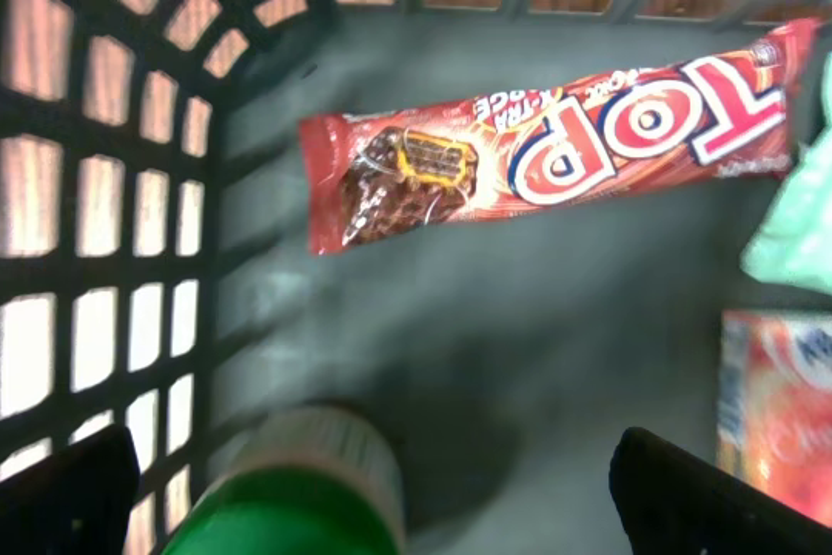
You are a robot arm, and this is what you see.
Seen from the wrist camera, the pale green packet at (x=803, y=248) sits off the gripper axis vertically, at 0.006m up.
Seen from the wrist camera, the small red packet at (x=501, y=154) sits off the gripper axis vertically, at 0.033m up.
